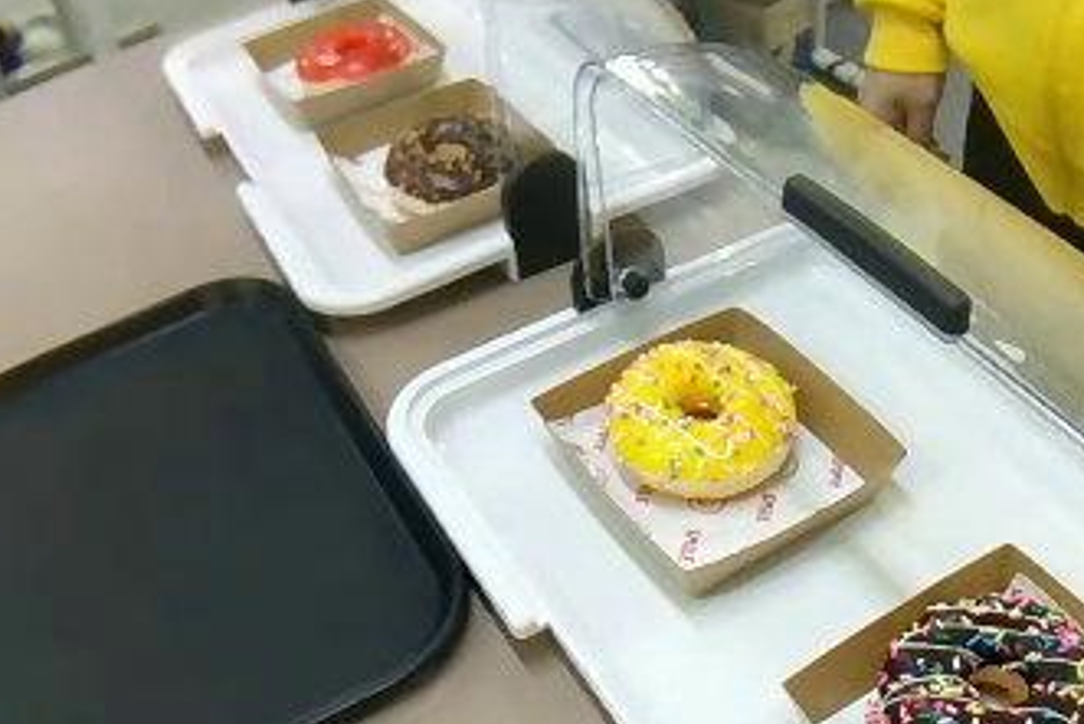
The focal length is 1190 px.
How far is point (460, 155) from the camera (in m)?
0.770
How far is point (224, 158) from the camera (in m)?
0.845
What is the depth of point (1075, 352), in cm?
38.6
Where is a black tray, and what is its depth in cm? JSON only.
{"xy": [181, 552], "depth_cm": 57.0}
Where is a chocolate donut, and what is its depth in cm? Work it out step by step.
Position in the image: (460, 155)
Opposite edges: (387, 181), (506, 137)
Size in pixels = √((506 - 387)² + (181 - 137)²) = 127 px
Actual size ≈ 8.7 cm
Distance from the camera = focal length × actual size / size in pixels = 1190 × 8.7 / 127 = 81.5 cm
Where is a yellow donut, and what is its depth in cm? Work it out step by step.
Position in the image: (699, 411)
Opposite edges: (610, 420), (794, 420)
Size in pixels = 794 - 610 = 184 px
Actual size ≈ 8.8 cm
Distance from the camera = focal length × actual size / size in pixels = 1190 × 8.8 / 184 = 56.9 cm
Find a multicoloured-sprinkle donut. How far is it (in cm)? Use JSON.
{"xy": [997, 673], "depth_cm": 45.0}
